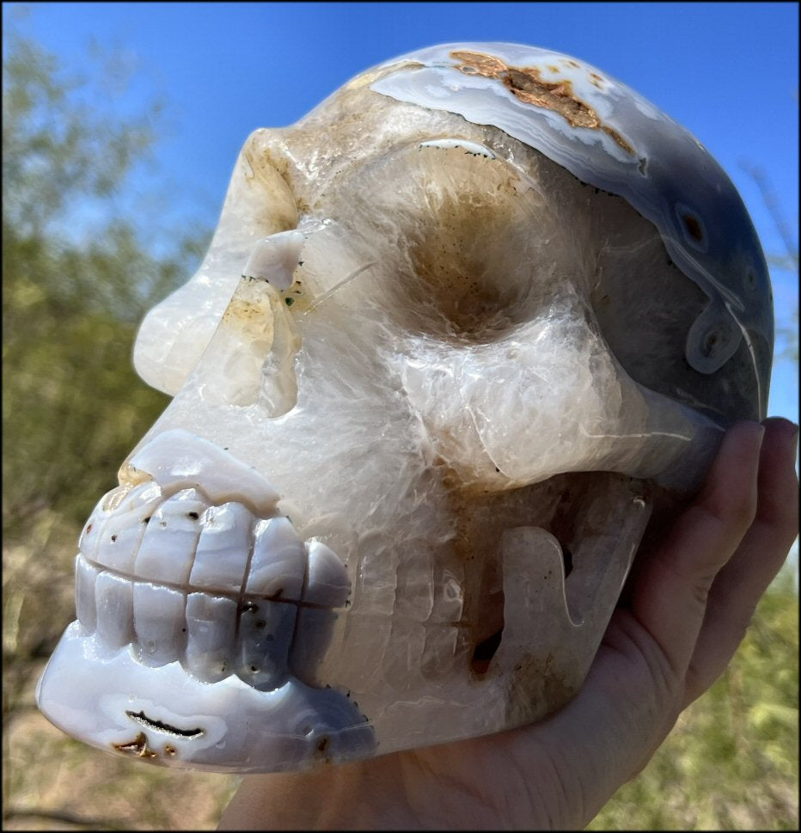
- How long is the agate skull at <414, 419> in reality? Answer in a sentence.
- That's around 6.9 inches.
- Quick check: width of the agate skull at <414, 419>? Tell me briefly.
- Best guess: 4.4 inches.
